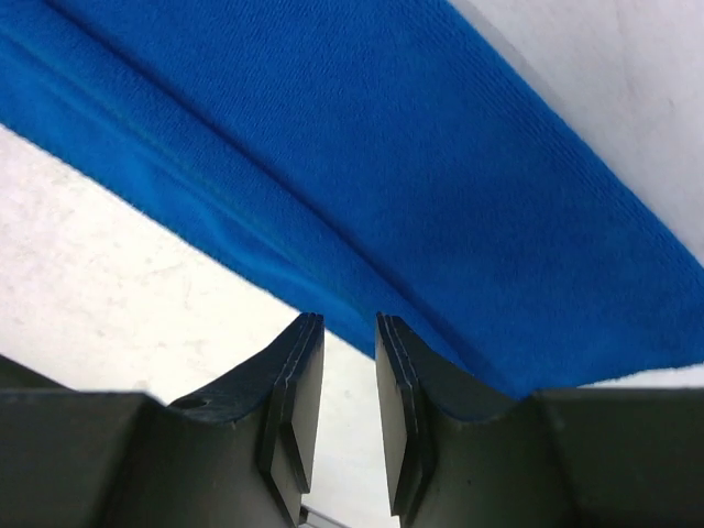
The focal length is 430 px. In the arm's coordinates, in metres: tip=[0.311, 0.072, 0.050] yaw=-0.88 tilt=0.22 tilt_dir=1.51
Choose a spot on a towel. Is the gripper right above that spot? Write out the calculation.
Towel: pixel (439, 165)
Going straight down, the gripper lands at: (359, 239)
Error right in the picture ≈ 0.027 m
Error up in the picture ≈ 0.037 m
Picture right, in the arm's axes = (cos(yaw), sin(yaw)) = (cos(-0.88), sin(-0.88)) = (0.637, -0.771)
Picture up, in the arm's axes = (-sin(yaw), cos(yaw)) = (0.771, 0.637)
Move = error right * picture right + error up * picture up = 0.027 * (0.637, -0.771) + 0.037 * (0.771, 0.637) = (0.046, 0.003) m
Target = tip + move = (0.311, 0.072) + (0.046, 0.003) = (0.357, 0.075) m
Length of the move = sqrt(0.046^2 + 0.003^2) = 0.046 m
Lined up (within 0.02 m)? 0.046 >= 0.02, so no
